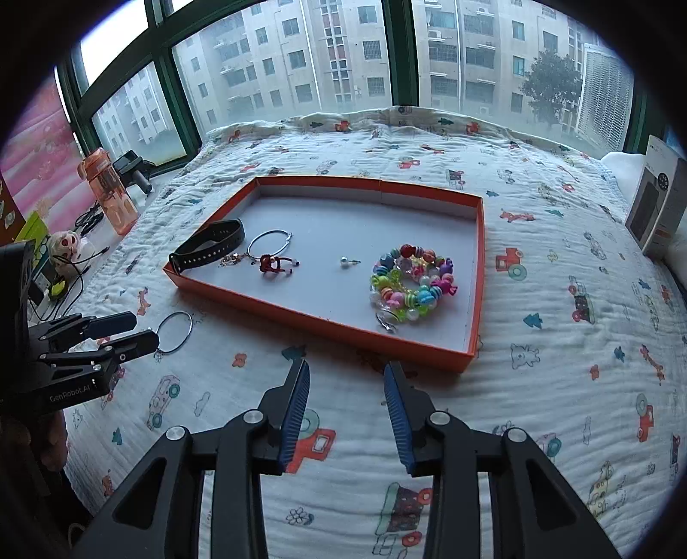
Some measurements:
How far from the camera would you say the spot at pixel (449, 426) is? A rough figure will do. Answer: About 72 millimeters.
Which of the two, the spot at pixel (391, 111) or the spot at pixel (330, 488), is further from the camera? Answer: The spot at pixel (391, 111) is further away.
What's the range from the camera to the spot at pixel (544, 281)? A rough figure will do. Answer: The spot at pixel (544, 281) sits about 203 millimeters away.
how far away is the spot at pixel (137, 330) from the camera in this shot
A rough figure will do. Answer: The depth is 230 millimeters.
Which object has the greater depth, the spot at pixel (457, 440) or the spot at pixel (195, 208)? Answer: My answer is the spot at pixel (195, 208).
